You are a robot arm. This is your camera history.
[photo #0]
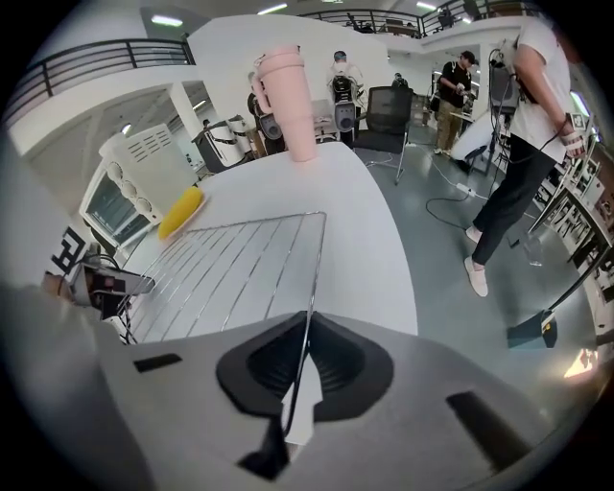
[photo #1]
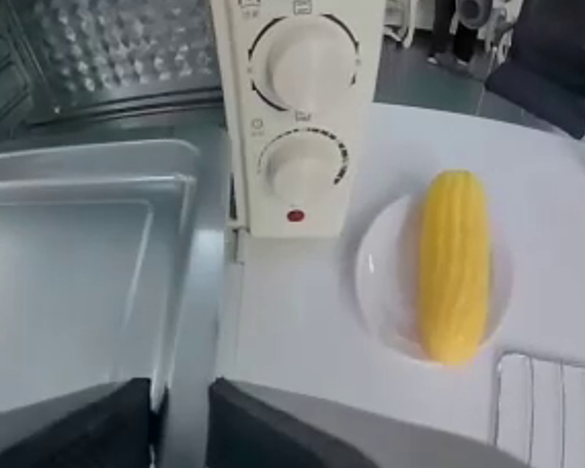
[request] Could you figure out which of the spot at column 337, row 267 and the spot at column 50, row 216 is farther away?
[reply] Looks like the spot at column 337, row 267.
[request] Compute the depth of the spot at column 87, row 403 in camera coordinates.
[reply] The spot at column 87, row 403 sits about 0.069 meters away.
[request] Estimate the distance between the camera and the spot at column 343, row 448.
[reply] 0.066 meters, roughly.
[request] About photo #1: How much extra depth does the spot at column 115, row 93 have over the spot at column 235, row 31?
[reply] 0.242 meters more distance.
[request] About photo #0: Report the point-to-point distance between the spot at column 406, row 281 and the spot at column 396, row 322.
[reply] About 0.039 meters.
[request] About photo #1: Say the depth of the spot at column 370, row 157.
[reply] It's 0.359 meters away.
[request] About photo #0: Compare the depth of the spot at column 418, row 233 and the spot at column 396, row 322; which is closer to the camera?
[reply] The spot at column 396, row 322 is nearer the lens.
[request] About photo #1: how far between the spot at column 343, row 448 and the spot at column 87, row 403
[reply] roughly 0.070 meters
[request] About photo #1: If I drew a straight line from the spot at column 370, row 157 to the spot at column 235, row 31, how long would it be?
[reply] That's roughly 0.257 meters.
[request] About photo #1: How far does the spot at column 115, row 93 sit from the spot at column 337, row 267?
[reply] Just about 0.383 meters.
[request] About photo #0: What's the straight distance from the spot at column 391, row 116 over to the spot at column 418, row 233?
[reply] 1.217 meters
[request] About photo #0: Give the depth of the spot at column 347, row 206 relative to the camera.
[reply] Close to 0.193 meters.
